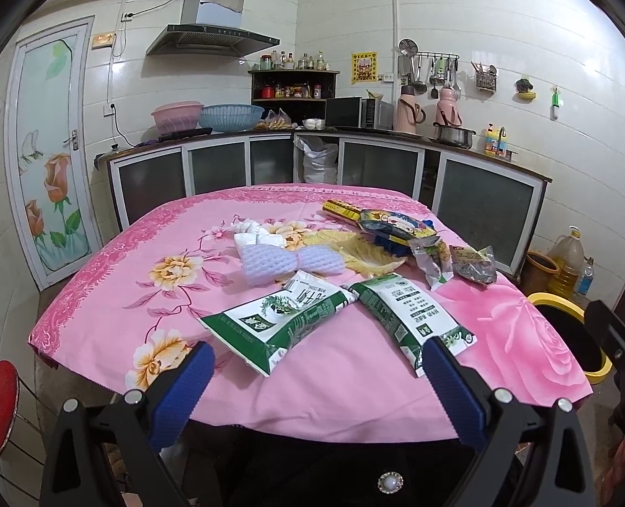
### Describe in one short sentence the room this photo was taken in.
It is a kitchen with white tiled walls and a curved counter along the back.

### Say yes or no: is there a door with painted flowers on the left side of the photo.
Yes, there is.

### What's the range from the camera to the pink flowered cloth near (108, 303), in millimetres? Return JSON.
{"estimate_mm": 274}

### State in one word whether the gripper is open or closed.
Open

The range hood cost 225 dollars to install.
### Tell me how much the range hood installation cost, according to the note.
225 dollars

